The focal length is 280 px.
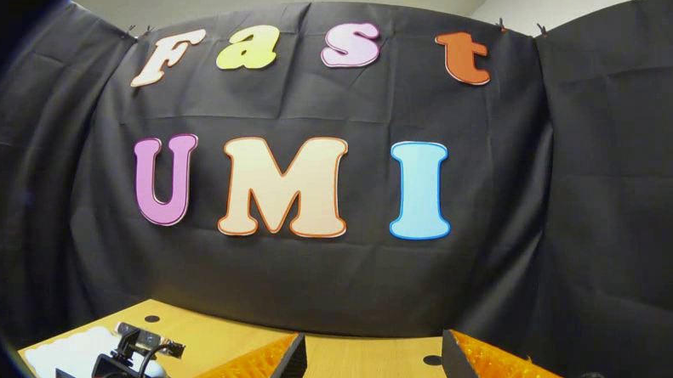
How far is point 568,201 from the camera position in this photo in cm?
61.3

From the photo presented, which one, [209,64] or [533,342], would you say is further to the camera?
[209,64]

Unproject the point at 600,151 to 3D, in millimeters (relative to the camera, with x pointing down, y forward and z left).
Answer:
(-158, 506, -754)

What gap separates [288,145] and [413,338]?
0.737 meters

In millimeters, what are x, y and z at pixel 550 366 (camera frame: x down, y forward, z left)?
(632, 473, -658)

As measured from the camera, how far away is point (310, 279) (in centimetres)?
70.4

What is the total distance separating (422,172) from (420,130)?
145mm

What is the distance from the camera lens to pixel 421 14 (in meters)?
0.827

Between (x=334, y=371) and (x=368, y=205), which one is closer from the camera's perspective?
(x=334, y=371)

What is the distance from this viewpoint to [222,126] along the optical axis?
2.501 ft

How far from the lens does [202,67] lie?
814 millimetres

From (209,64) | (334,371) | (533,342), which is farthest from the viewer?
(209,64)

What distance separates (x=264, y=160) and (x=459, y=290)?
2.332ft

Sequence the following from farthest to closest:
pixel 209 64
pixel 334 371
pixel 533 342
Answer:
1. pixel 209 64
2. pixel 533 342
3. pixel 334 371

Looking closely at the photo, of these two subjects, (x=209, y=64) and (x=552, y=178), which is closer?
(x=552, y=178)

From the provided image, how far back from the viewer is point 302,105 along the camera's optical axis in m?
0.774

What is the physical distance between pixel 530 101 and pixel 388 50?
21.15 inches

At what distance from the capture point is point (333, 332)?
27.03 inches

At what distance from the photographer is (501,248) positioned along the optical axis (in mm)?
694

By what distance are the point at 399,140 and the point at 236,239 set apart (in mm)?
558

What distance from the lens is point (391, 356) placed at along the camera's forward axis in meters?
0.575

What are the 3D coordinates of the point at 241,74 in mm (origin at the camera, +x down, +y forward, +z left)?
(-439, 802, 330)

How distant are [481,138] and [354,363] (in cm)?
81.3
